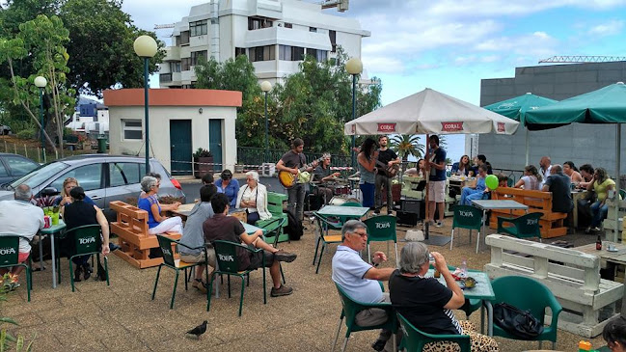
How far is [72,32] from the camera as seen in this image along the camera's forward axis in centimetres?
3041

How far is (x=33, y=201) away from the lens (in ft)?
24.6

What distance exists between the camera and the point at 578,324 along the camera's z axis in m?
5.23

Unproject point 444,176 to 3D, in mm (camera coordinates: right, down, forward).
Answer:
(2544, 0, 9914)

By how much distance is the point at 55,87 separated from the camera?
82.9ft

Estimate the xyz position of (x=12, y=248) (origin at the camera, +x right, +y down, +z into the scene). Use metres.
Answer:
(-3.55, 0.85, 6.03)

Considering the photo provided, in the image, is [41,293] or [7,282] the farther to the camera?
[41,293]

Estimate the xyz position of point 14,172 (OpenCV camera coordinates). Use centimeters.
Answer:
(-669, -9, 1147)

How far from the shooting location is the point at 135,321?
557 centimetres

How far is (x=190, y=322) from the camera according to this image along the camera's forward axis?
5.55 meters

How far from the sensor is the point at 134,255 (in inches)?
308

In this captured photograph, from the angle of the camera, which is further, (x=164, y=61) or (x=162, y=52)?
(x=164, y=61)

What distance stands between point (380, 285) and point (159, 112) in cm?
1798

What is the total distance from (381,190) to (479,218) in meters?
3.08

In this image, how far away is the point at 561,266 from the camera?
5.47 metres

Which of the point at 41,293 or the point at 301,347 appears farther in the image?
the point at 41,293

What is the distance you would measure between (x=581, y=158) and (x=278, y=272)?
15203 mm

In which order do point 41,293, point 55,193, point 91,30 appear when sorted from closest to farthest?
point 41,293 → point 55,193 → point 91,30

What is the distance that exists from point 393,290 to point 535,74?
18019 mm

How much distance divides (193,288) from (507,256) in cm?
394

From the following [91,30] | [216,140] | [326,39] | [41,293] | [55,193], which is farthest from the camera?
[326,39]

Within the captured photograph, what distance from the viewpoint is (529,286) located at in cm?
437

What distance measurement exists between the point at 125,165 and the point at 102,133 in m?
37.0
